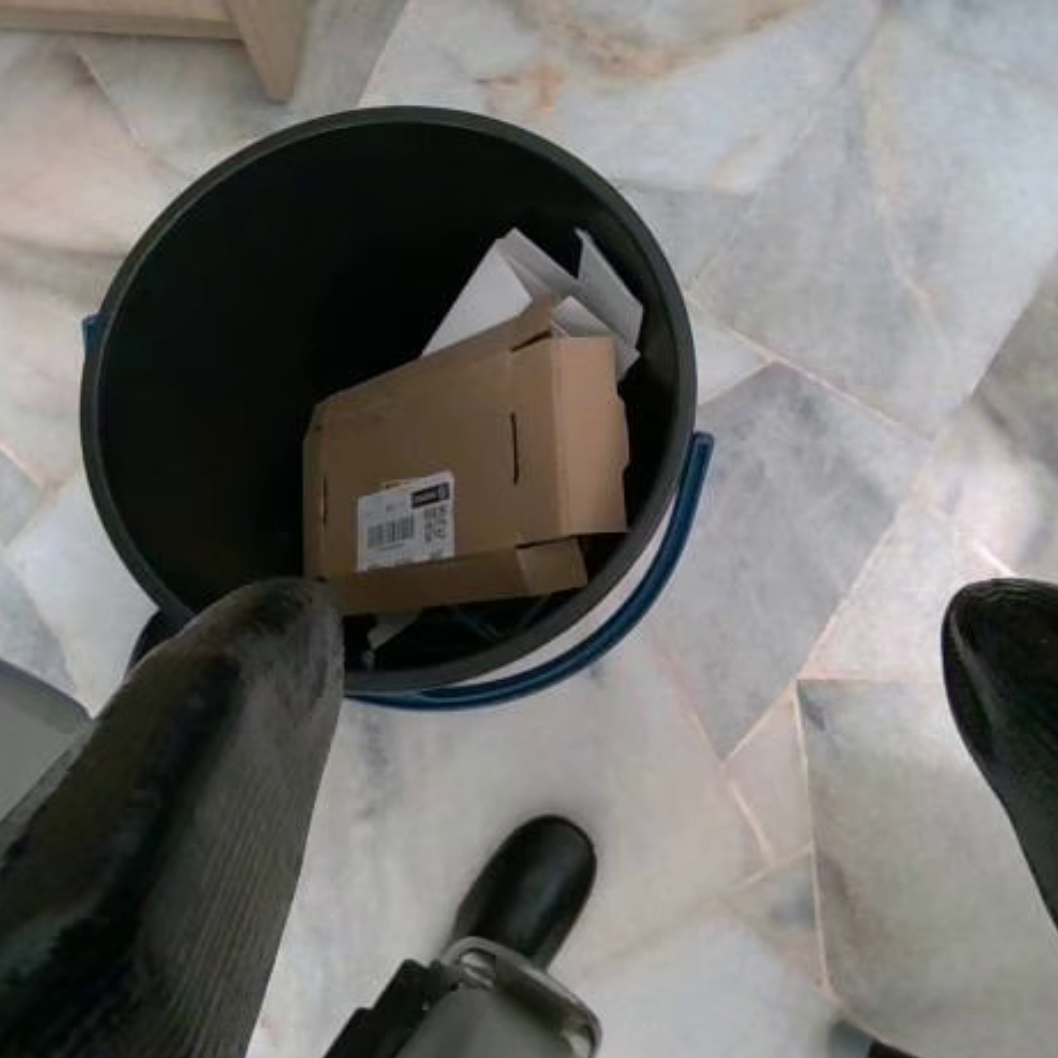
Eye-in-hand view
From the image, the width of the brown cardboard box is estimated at 14.4 centimetres.
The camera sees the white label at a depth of 56.2 centimetres.
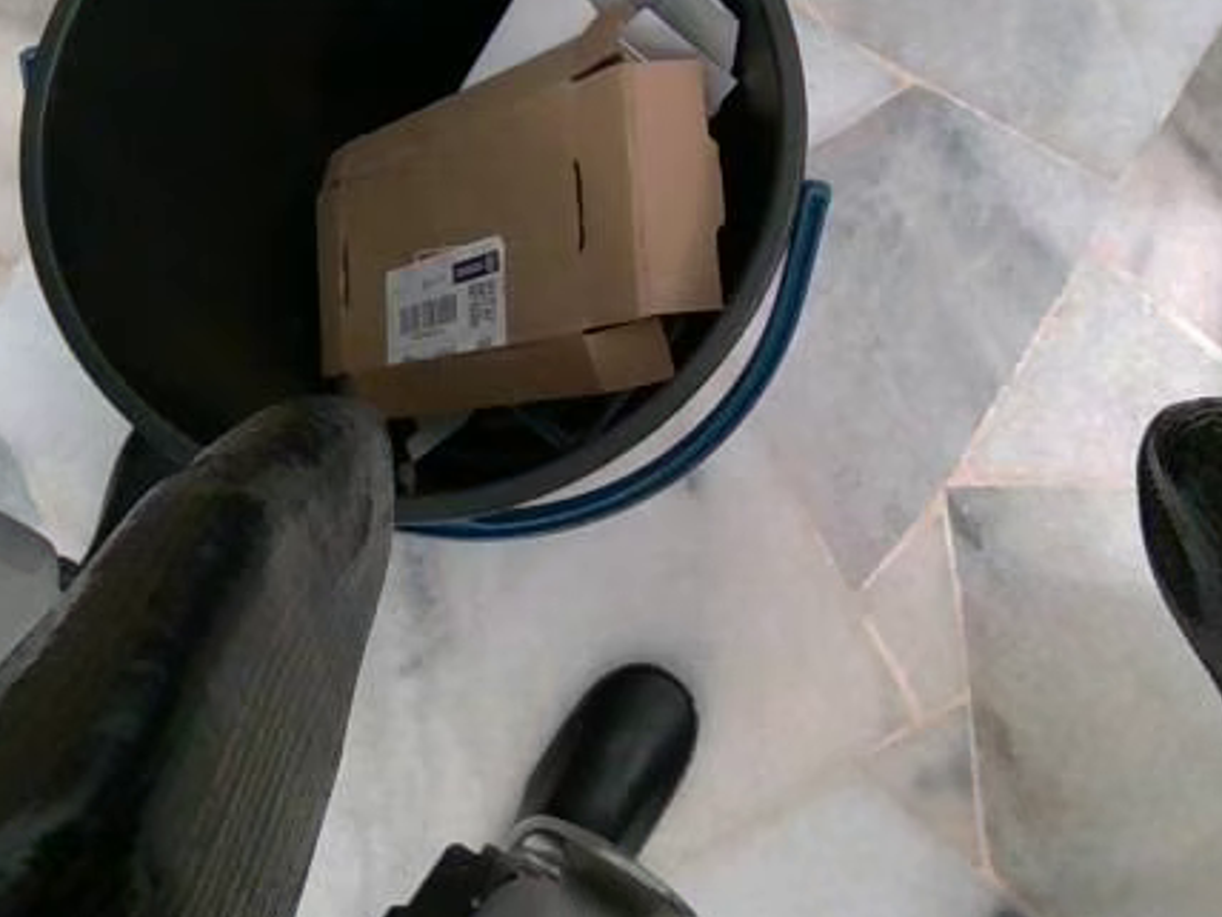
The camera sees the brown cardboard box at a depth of 51.3 centimetres.
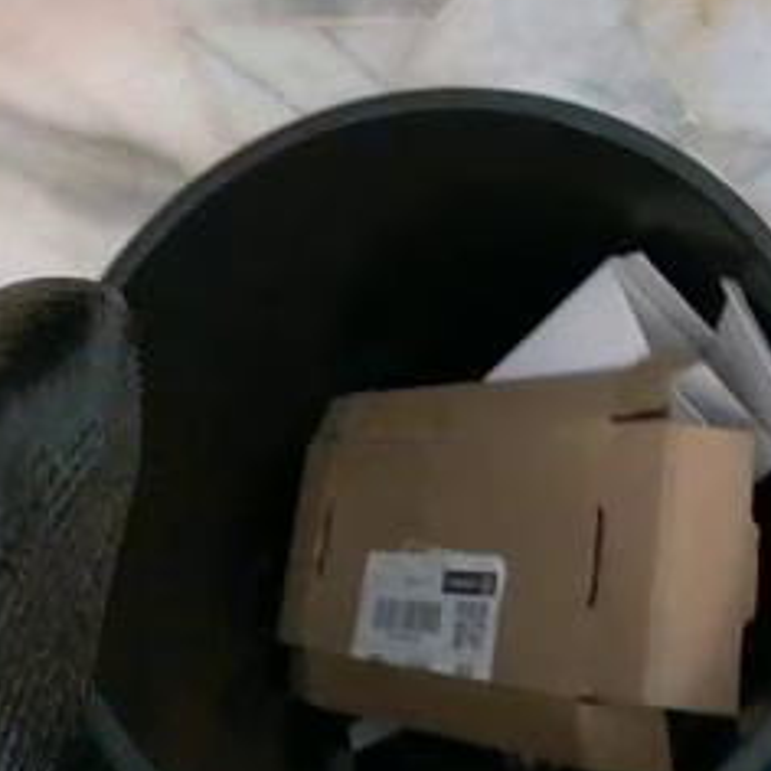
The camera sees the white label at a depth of 57.6 centimetres.
